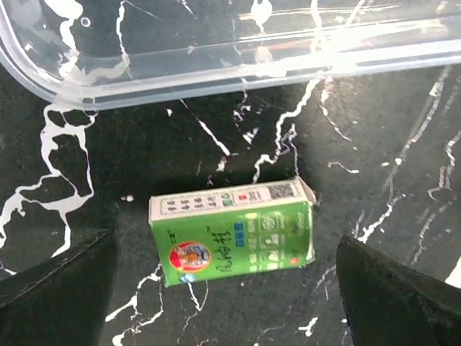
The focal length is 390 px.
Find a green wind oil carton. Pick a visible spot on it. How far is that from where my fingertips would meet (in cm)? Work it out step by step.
Where the fingertips would meet: at (225, 241), depth ≈ 14.9 cm
Green wind oil carton: at (244, 229), depth ≈ 13.7 cm
Ahead = object depth − fingertip depth = 13.7 − 14.9 = -1.2 cm
Right of the fingertips ≈ 0.7 cm
Down from the fingertips ≈ -0.6 cm
Straight-line distance = √(ahead² + right² + down²) = √((-1.2)² + 0.7² + (-0.6)²) = 1.5 cm
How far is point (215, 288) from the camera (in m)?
0.19
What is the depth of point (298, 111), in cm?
13.6
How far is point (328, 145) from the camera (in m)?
0.15
